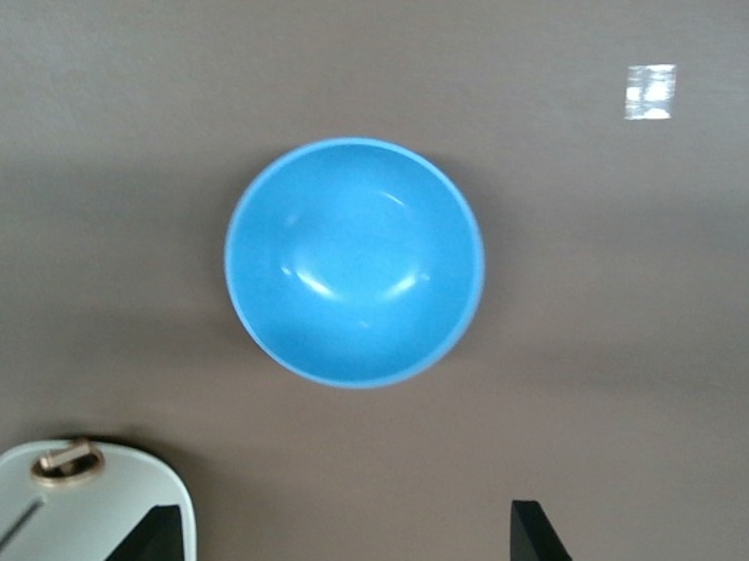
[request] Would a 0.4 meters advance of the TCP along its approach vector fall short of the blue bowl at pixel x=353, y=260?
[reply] No
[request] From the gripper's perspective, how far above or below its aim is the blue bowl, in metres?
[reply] Up by 0.07 meters
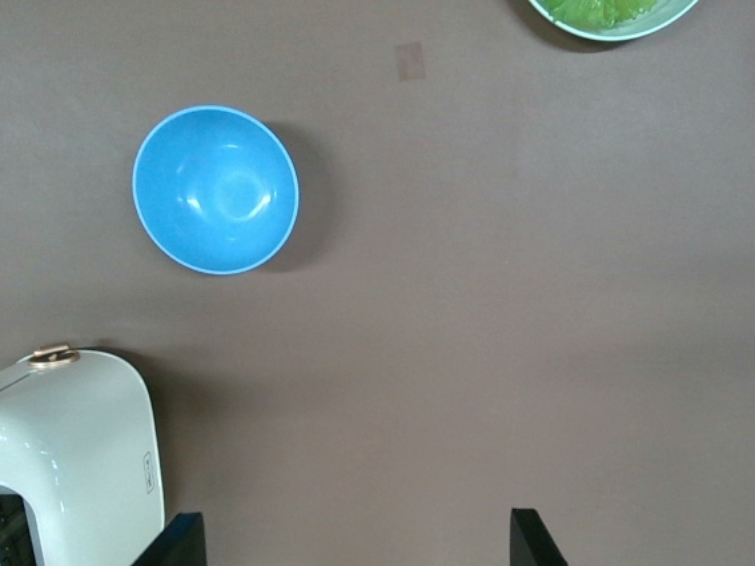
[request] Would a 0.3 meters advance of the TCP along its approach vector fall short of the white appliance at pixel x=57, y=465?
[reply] No
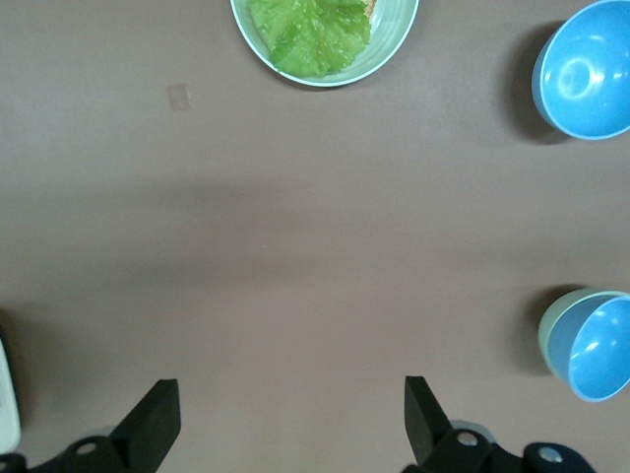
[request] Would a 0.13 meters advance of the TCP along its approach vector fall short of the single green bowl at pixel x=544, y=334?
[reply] Yes
